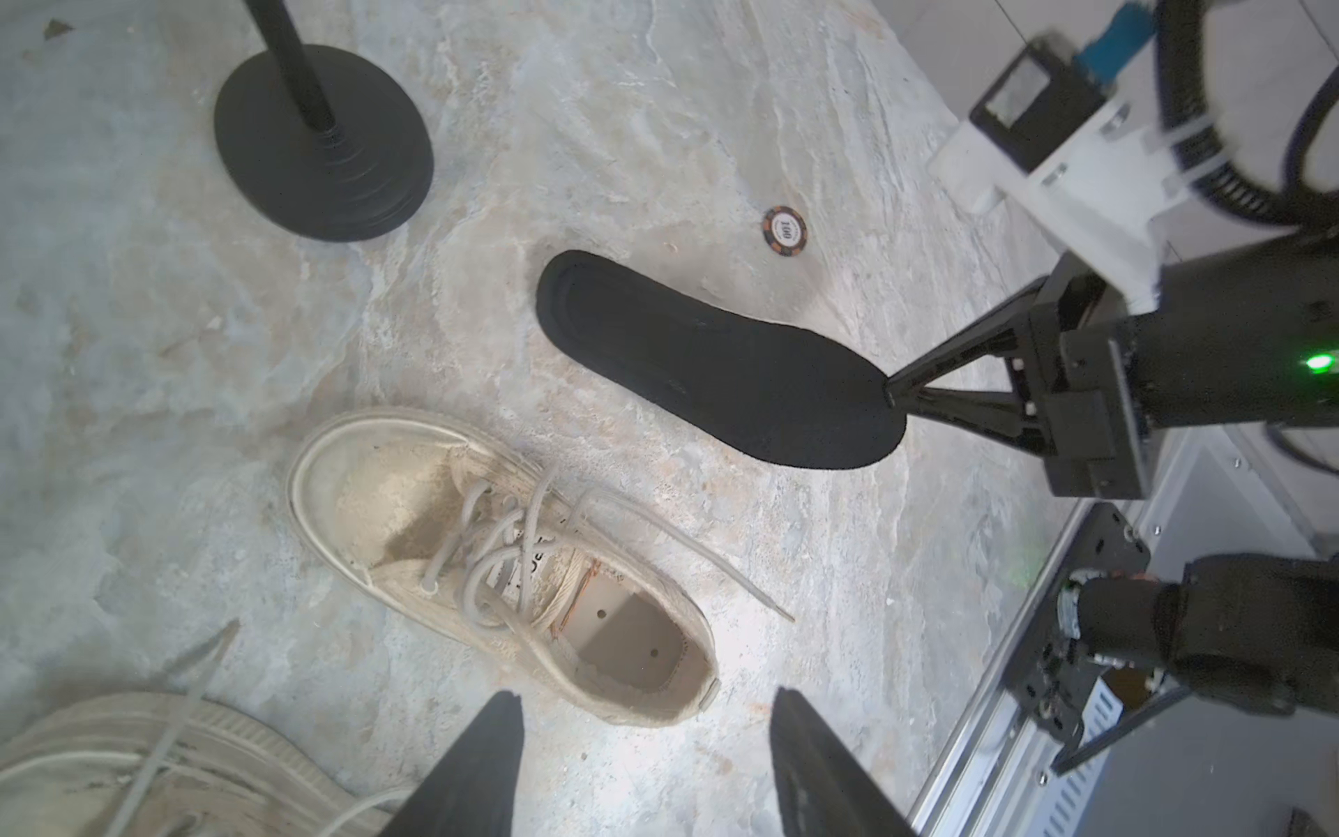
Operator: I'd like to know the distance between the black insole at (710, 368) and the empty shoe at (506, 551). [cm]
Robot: Measured in 3D, the distance from the black insole to the empty shoe is 18.0 cm.
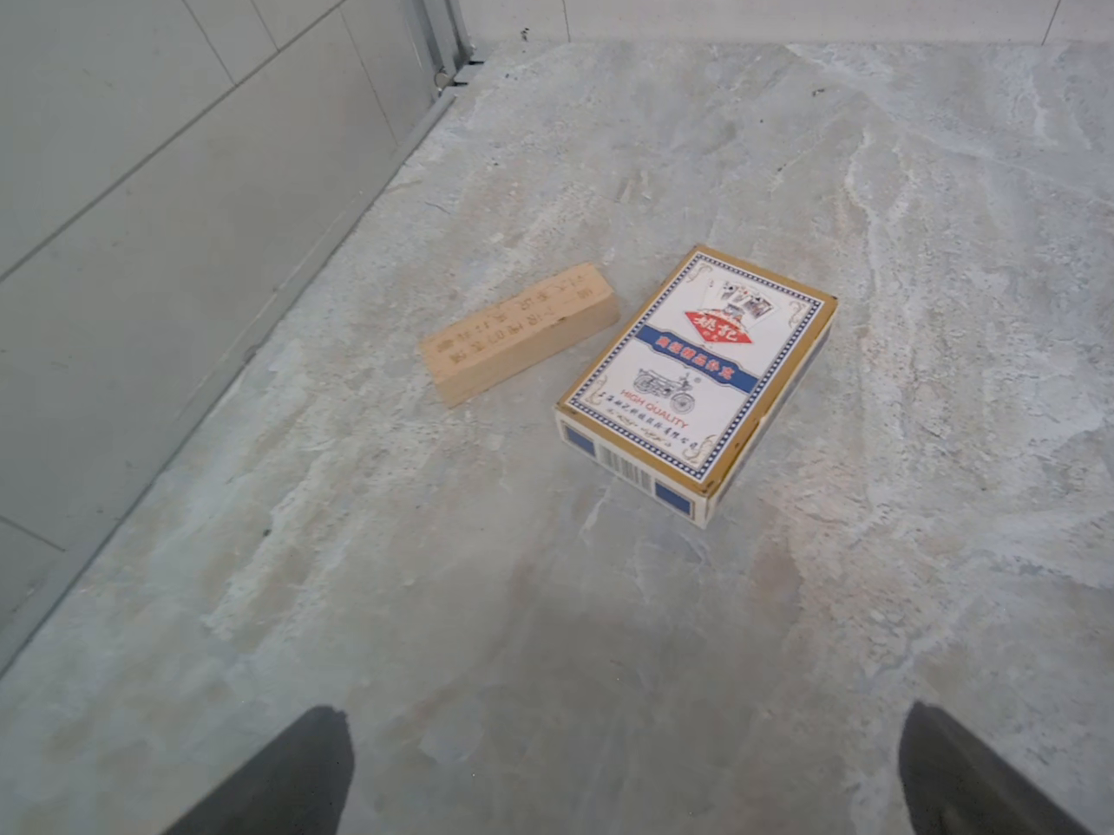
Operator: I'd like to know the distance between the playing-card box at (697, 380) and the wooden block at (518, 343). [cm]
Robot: Measured in 3D, the distance from the playing-card box to the wooden block is 6.8 cm.
